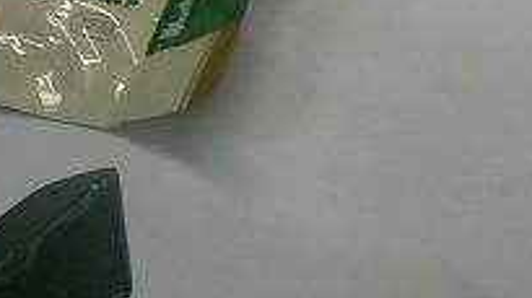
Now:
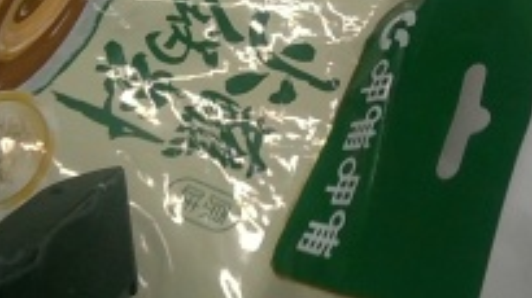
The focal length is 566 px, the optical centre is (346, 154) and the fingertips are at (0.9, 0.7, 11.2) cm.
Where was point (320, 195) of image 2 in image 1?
[174, 9]
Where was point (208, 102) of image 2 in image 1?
out of view
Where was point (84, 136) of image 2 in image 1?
out of view
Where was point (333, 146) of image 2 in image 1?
out of view
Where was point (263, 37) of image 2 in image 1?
out of view
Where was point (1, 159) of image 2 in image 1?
out of view
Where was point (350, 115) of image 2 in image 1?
out of view
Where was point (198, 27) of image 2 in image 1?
out of view
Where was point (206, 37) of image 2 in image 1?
out of view
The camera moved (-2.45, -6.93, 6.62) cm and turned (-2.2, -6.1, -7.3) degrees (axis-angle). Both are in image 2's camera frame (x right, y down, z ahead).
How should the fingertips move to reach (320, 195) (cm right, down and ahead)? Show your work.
Same point in image 1: (174, 9)
Lens distortion: small
With the camera's turn undone = (174, 9) rotated by (2.2, 6.1, 7.3) degrees = (257, -27)
Parallax in y = -27 - 195 = -222 px
Pixels from centre = -27 - 154 = -181 px
Depth = (focal length * move down - pixels from centre * move ahead) / parallax = (566 * (-6.93) - (-181) * 6.62) / (-222) = (-3922.38 - (-1198.22)) / (-222) = -2724.16 / (-222) = 12.3 cm
Right of the camera = (x - centre x) * depth / focal length = (320 - 346) * 12.3 / 566 = -0.6 cm
Down from the camera = (y - centre y) * depth / focal length = (195 - 154) * 12.3 / 566 = 0.9 cm
From the fingertips = (right, down, depth) - fingertips = (-0.6, 0.9, 12.3) - (0.9, 0.7, 11.2) = (-1.5, 0.2, 1.1) cm
Between the fingers? maybe
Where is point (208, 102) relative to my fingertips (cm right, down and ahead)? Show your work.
Same point in image 1: out of view, so can't triangulate
Depth by eye: about 13.5 cm
Right of the camera = (x - centre x) * depth / focal length = (208 - 346) * 13.5 / 566 = -3.3 cm
Down from the camera = (y - centre y) * depth / focal length = (102 - 154) * 13.5 / 566 = -1.2 cm
From the fingertips = (right, down, depth) - fingertips = (-3.3, -1.2, 13.5) - (0.9, 0.7, 11.2) = (-4.2, -1.9, 2.3) cm
Between the fingers? no
